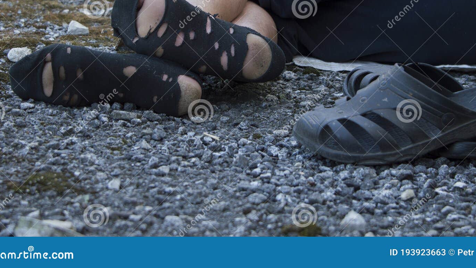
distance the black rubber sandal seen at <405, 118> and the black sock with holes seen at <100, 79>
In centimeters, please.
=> approximately 39.8 centimeters
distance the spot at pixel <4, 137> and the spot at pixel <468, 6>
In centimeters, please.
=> approximately 71.6 centimeters
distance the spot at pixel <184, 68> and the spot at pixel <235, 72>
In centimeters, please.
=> approximately 7.0 centimeters
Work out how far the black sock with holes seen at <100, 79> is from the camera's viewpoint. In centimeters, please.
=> approximately 114.0 centimeters
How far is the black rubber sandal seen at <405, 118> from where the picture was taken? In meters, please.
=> approximately 1.051 meters
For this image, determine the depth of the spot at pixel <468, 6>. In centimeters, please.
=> approximately 133.7 centimeters
